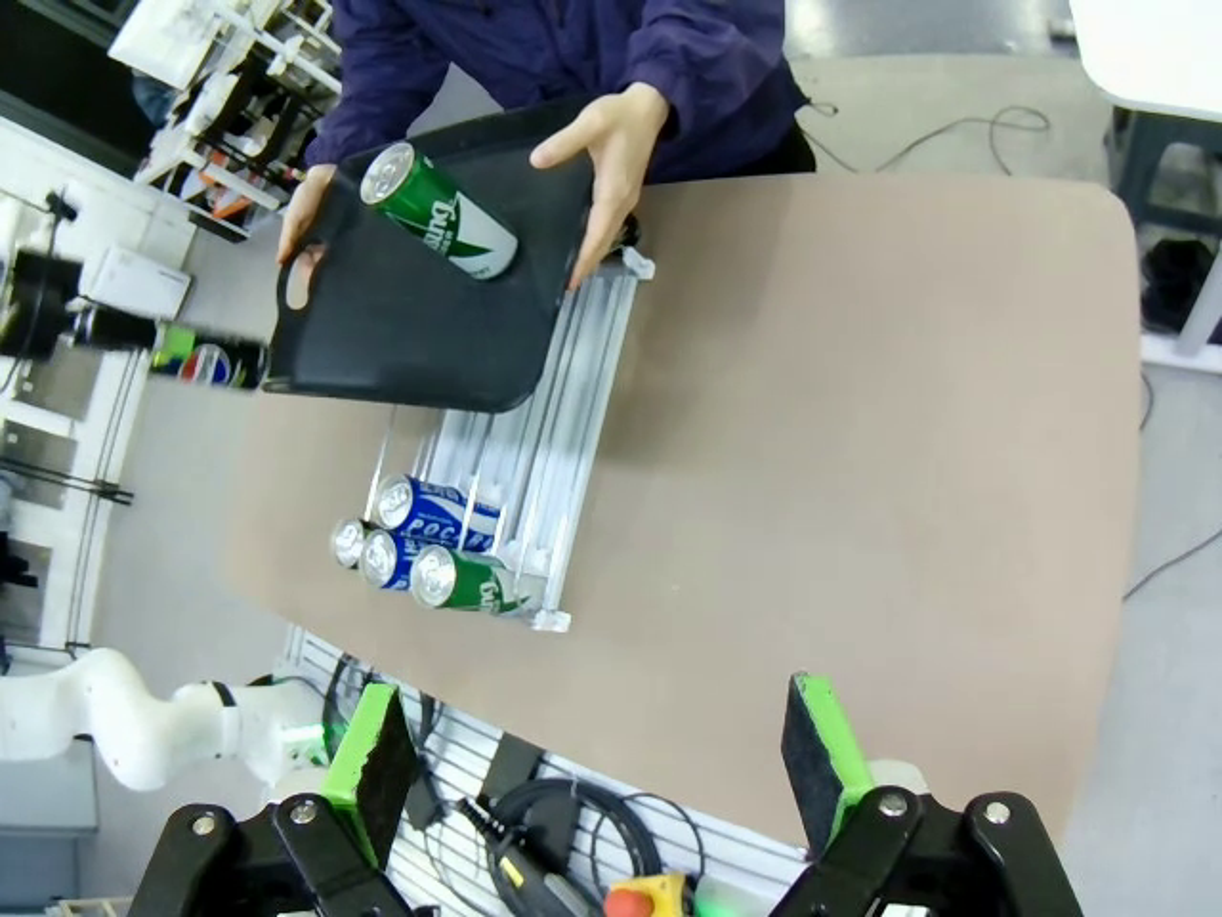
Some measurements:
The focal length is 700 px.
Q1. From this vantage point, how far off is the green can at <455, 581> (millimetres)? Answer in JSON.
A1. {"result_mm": 548}

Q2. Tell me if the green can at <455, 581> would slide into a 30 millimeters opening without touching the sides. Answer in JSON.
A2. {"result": false}

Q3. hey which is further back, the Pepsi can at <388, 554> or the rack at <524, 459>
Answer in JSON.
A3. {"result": "rack"}

